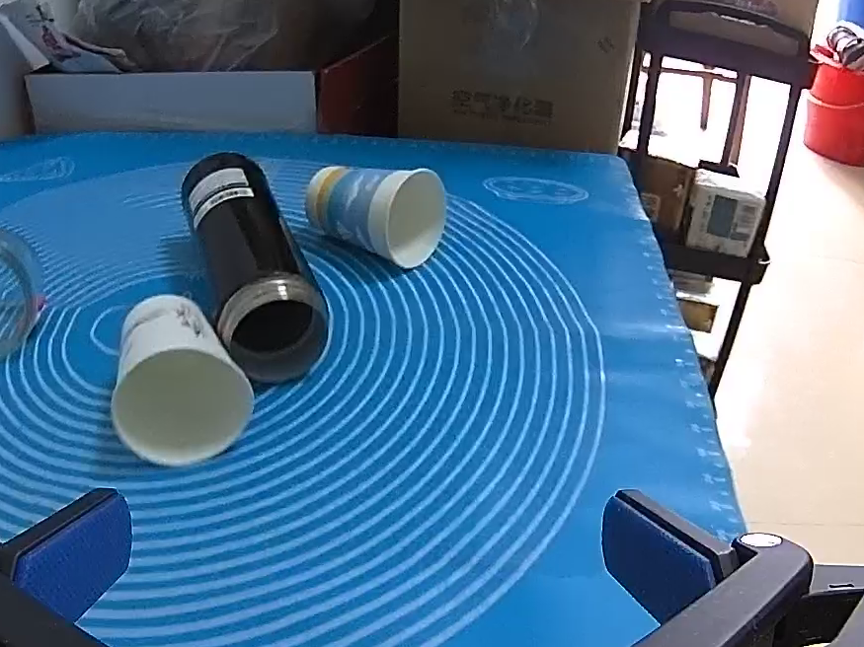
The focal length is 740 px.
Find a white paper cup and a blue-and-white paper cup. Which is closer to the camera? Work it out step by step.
White paper cup: at (177, 379), depth ≈ 34.4 cm
Blue-and-white paper cup: at (382, 213), depth ≈ 48.8 cm
Comparison: 34.4 < 48.8
Closer to the camera: white paper cup
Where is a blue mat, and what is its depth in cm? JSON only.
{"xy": [432, 472], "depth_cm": 36.2}
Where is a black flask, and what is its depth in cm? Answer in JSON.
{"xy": [256, 265], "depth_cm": 40.6}
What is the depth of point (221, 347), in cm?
38.8
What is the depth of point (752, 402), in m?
1.11
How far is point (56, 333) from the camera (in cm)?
45.7
